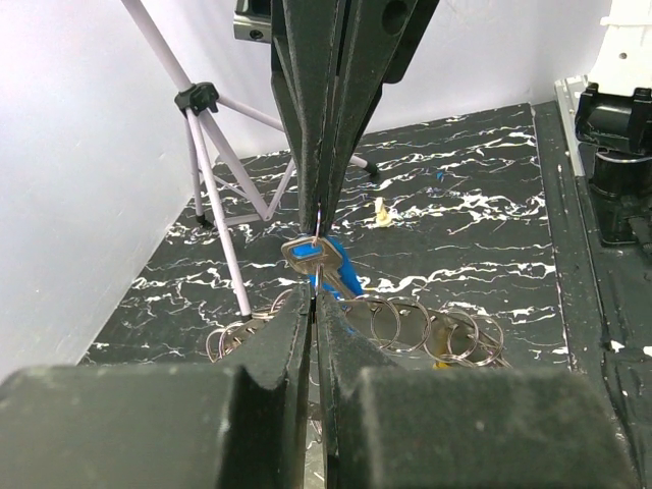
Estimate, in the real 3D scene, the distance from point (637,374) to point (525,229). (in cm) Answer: 20.6cm.
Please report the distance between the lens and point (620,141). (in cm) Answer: 41.3cm.
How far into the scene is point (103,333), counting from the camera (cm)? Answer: 68.8cm.
